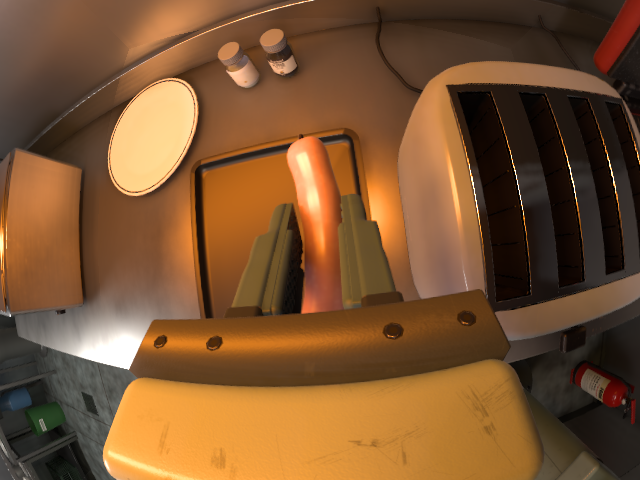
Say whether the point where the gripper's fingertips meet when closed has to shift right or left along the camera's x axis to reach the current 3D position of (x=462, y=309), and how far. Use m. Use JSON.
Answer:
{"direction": "right", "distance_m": 0.033}

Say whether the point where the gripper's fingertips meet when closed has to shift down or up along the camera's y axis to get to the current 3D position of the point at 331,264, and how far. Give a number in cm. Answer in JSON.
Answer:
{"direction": "down", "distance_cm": 2.2}

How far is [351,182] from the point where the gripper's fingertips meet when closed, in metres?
0.251

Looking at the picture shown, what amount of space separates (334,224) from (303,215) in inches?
0.69

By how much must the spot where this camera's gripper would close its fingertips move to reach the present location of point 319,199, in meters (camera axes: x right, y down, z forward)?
(-0.001, -0.010, -0.011)

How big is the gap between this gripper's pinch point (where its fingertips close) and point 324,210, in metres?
0.012

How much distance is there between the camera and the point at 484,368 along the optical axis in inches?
1.81

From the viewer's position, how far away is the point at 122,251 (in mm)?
467

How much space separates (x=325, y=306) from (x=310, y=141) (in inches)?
3.47

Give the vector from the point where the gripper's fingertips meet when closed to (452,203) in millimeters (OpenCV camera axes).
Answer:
(97, -17, 38)

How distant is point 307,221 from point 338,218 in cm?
1.6

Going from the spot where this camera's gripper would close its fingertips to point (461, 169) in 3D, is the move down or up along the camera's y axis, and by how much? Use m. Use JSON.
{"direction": "up", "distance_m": 0.042}

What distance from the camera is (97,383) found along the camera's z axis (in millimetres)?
1554

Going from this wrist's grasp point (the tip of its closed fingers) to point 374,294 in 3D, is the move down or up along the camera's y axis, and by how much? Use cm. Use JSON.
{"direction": "down", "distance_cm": 2.6}

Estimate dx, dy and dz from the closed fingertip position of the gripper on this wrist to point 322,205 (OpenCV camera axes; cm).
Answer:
(0.1, -0.7, -1.1)

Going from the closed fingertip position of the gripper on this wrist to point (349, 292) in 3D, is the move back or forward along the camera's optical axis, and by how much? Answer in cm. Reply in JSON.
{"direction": "back", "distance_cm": 6.7}

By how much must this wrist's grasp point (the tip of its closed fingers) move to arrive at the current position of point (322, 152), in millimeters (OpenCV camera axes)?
(1, -37, -4)

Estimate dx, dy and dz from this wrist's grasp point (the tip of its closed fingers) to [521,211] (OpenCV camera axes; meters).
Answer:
(0.154, -0.012, 0.025)

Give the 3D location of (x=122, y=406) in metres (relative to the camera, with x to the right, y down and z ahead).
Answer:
(-0.048, 0.040, 0.048)

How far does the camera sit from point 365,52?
1.312 feet
